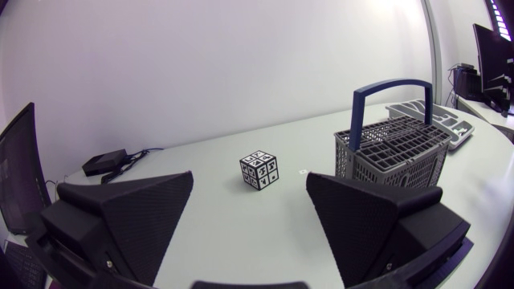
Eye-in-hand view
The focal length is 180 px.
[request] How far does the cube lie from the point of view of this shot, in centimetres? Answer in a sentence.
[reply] Along the camera's viewing axis, the cube is 37.9 cm out.
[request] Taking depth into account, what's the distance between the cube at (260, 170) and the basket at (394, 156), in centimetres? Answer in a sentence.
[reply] Between the cube and the basket, the distance is 26.2 cm.
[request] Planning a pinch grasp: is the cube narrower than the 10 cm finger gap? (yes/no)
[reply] yes
